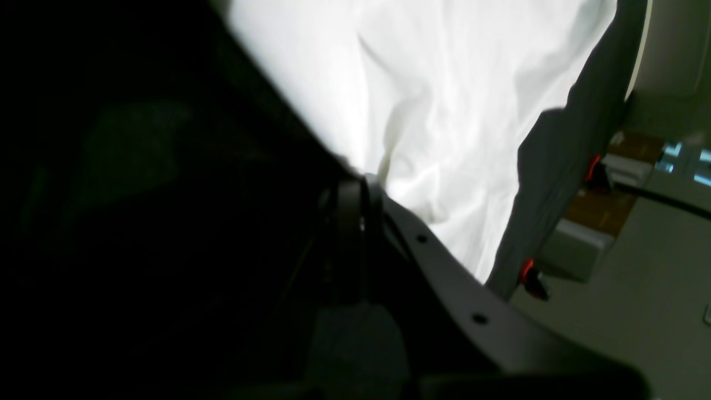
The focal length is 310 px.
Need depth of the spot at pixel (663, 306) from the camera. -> 64.4 in
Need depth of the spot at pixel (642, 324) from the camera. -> 63.7 in
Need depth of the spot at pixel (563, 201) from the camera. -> 20.0 in
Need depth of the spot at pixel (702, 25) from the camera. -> 18.8 in
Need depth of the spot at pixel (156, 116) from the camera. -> 2.8 in
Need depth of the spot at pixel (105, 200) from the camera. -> 2.8 in
